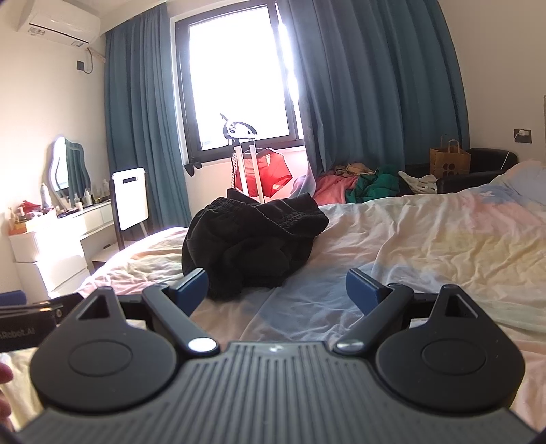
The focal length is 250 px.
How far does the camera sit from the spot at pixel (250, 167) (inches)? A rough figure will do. 63 inches.
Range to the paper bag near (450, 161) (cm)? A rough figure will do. 148 centimeters.
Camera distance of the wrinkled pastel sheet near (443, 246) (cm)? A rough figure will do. 52 centimeters.
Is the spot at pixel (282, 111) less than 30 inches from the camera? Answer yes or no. No.
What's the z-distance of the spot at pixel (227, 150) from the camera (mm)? 2001 millimeters.
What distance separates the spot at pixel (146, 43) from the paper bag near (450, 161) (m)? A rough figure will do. 2.67 meters.
